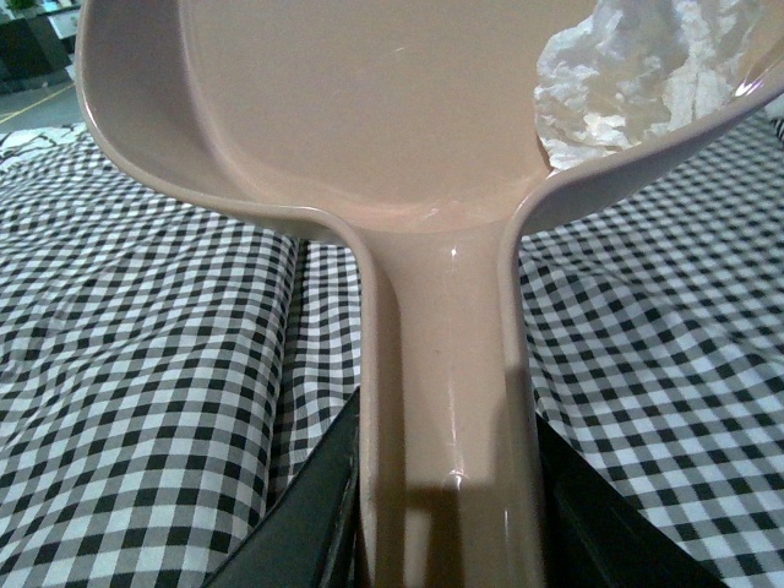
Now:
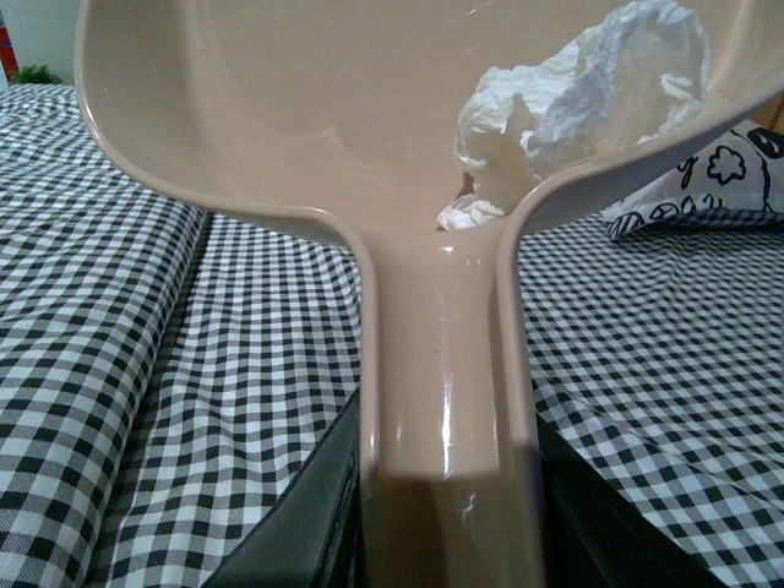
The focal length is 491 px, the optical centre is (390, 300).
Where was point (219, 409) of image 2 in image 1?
hidden
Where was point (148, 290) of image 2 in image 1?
[265, 286]
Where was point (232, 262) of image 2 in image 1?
hidden
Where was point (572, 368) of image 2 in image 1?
[754, 316]
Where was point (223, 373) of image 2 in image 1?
[351, 362]
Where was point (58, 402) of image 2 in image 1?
[201, 425]
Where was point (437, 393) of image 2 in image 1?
moved
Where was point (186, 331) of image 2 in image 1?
[307, 320]
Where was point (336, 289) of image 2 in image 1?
hidden
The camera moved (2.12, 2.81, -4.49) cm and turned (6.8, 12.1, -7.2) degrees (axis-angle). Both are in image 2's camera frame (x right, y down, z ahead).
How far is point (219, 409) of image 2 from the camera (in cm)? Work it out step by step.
Match in image 1: hidden, so can't triangulate
Estimated depth ≈ 41.7 cm
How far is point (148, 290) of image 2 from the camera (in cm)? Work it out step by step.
Match in image 1: (265, 286)
Lens distortion: small
Without the rotation = (265, 286) rotated by (-6.8, -12.1, 7.2) degrees = (146, 322)
Shift in y = 322 - 290 = 32 px
Pixels from centre = 322 - 300 = 22 px
Depth = (focal length · move down - pixels from centre · move ahead) / shift = (491 · 2.81 - 22 · (-4.49)) / 32 = (1379.71 - (-98.78)) / 32 = 1478.49 / 32 = 46.2 cm
